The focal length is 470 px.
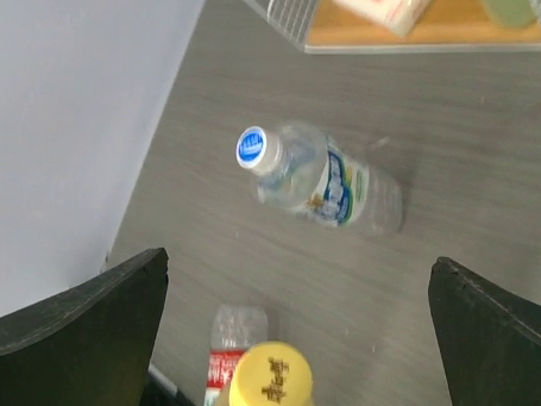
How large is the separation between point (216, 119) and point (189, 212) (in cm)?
14.1

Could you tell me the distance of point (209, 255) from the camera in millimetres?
634

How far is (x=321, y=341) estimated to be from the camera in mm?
490

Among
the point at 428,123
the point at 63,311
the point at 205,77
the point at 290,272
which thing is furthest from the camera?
the point at 205,77

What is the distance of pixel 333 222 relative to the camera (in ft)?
1.325

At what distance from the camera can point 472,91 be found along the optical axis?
0.443 m

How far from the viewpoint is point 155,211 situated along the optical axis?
737 millimetres

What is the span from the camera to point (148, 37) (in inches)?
31.68

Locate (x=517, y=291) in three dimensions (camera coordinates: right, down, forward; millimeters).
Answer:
(208, 74, 376)

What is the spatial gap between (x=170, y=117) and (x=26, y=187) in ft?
0.809

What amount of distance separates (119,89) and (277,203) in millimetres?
532

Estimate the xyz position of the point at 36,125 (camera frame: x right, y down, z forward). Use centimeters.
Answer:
(-35.5, -11.7, 73.2)

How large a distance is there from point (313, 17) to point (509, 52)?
10.03 inches

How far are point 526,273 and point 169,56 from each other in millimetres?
687

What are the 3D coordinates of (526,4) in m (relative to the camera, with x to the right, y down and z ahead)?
(0.218, -0.170, 0.382)

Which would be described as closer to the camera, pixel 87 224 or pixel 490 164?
pixel 490 164

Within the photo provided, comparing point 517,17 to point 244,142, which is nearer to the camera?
point 244,142

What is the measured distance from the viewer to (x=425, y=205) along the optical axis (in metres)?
0.448

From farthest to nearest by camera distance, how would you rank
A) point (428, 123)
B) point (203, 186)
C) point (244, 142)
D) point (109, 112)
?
point (109, 112)
point (203, 186)
point (428, 123)
point (244, 142)

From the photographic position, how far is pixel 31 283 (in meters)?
0.795

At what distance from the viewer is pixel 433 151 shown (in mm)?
456

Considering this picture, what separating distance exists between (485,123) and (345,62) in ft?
0.643
